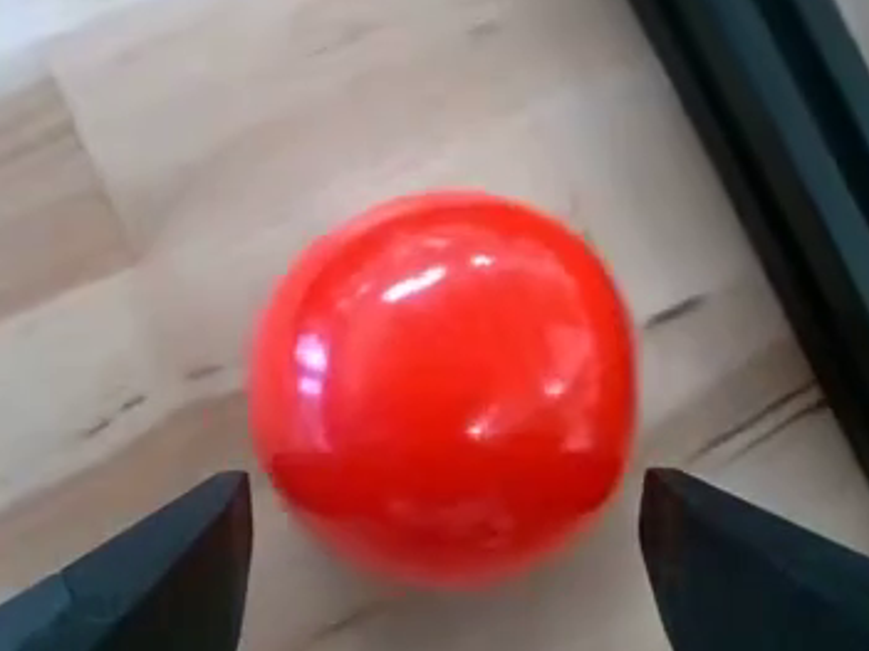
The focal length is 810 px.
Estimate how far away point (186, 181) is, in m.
0.141
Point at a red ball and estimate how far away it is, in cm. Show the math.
Location: (446, 352)
Edge pixels: (443, 194), (443, 585)
Size in pixels = 585 − 194 = 391 px
True size ≈ 5.4 cm
Depth = focal length × true size / size in pixels = 810 × 5.4 / 391 = 11.2 cm
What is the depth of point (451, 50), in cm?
14.7
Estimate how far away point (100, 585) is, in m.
0.073
